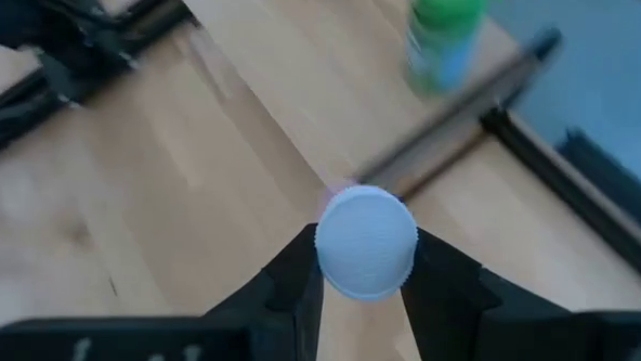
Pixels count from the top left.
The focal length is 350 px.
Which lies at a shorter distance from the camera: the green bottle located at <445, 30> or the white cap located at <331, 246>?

the white cap

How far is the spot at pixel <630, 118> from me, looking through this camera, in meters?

approximately 1.092 meters

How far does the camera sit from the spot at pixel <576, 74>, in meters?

approximately 1.165 meters

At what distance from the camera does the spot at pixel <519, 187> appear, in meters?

approximately 0.386 meters

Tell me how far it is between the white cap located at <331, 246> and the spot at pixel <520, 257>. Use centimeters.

approximately 35.6 centimeters

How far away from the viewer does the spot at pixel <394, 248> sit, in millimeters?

approximately 87 millimeters

